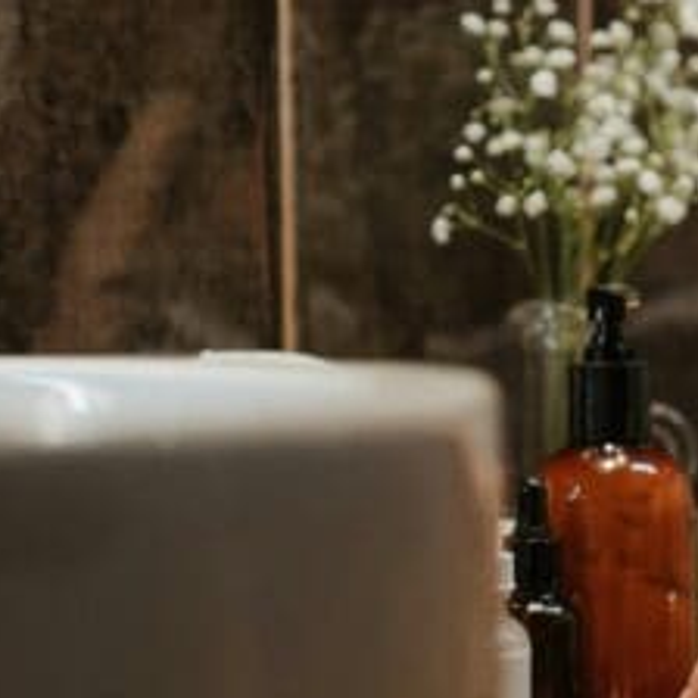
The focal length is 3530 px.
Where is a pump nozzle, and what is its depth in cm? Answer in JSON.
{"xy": [609, 378], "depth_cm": 145.9}
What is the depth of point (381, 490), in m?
0.86
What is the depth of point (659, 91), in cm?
166.6
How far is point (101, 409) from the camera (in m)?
0.84
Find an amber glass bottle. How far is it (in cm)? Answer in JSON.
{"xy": [624, 559], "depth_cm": 146.3}
